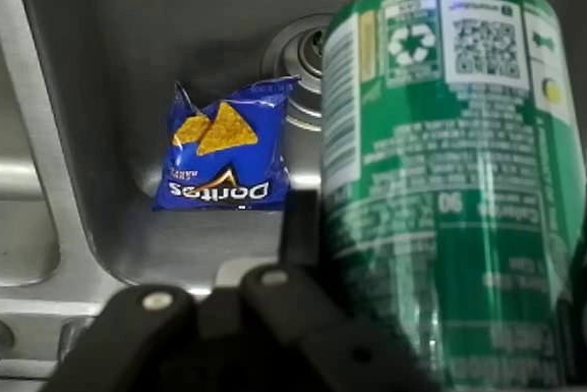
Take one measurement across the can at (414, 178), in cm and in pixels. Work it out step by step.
Physical size ≈ 5.3 cm
Opposite edges: (321, 178), (585, 178)
Apparent size = 585 - 321 = 264 px
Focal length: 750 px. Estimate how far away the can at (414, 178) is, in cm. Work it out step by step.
Depth = focal length * physical size / apparent size = 750 * 5.3 / 264 = 15.1 cm
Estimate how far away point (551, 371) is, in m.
0.12
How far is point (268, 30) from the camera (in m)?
0.57
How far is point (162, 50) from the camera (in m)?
0.58
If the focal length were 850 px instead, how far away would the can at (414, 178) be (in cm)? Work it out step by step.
Depth = focal length * physical size / apparent size = 850 * 5.3 / 264 = 17.1 cm
